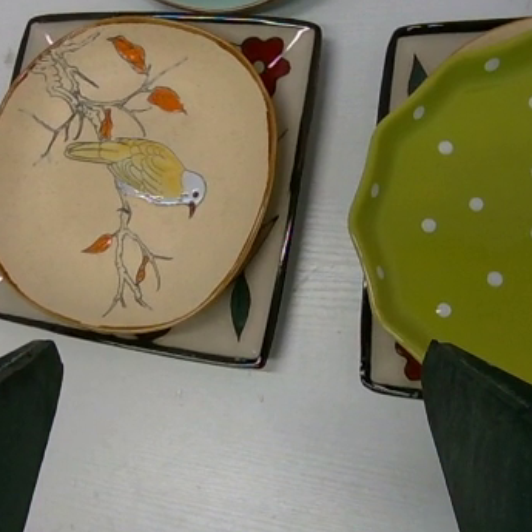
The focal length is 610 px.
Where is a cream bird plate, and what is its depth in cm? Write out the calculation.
Location: (127, 171)
Edges: (79, 324), (174, 23)
Size in the image = √((174 − 79)² + (324 − 23)²) = 316 px
True size ≈ 19.3 cm
Distance = focal length × true size ÷ size in the image = 610 × 19.3 ÷ 316 = 37.3 cm
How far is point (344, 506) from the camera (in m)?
0.34
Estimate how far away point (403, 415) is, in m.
0.34
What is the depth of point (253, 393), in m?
0.37
